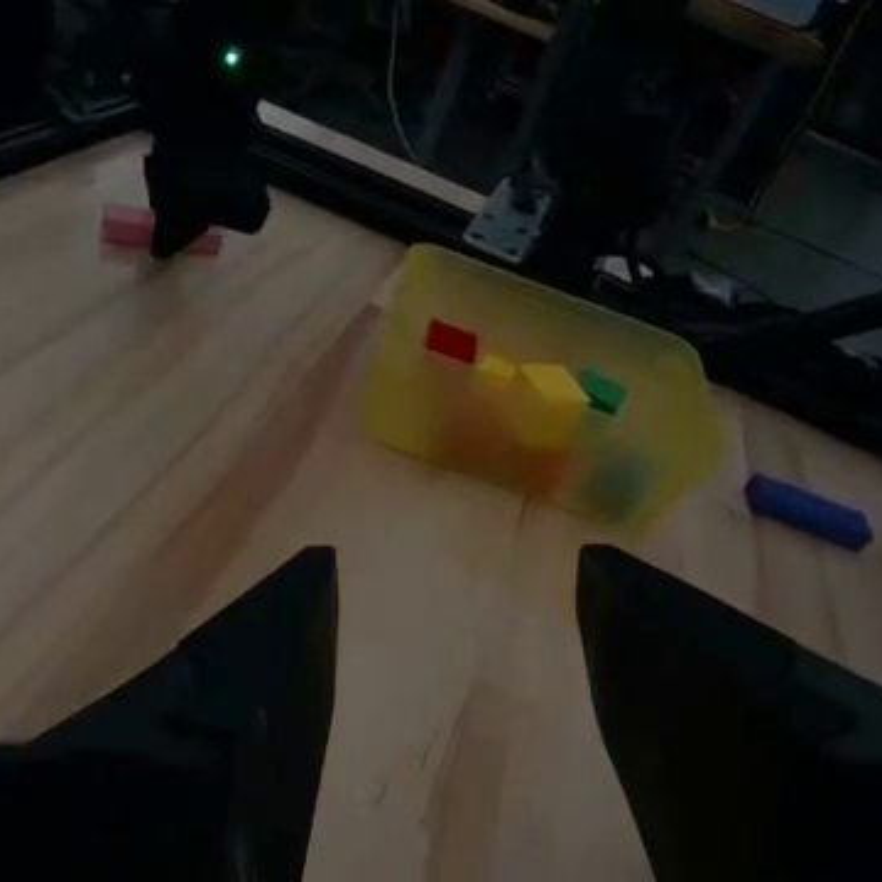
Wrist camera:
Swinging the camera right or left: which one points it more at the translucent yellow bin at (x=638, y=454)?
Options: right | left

right

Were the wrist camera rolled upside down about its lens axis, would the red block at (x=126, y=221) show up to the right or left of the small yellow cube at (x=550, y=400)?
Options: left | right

right

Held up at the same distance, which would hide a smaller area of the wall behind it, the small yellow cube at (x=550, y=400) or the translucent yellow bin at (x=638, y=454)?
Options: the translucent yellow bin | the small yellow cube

the small yellow cube

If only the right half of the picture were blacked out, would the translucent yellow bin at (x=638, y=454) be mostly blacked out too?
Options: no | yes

yes

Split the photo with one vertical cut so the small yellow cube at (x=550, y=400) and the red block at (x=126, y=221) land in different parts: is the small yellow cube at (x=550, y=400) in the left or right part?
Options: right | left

right

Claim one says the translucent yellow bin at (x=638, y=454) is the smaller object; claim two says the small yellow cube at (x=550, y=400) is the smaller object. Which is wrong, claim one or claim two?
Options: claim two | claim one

claim one

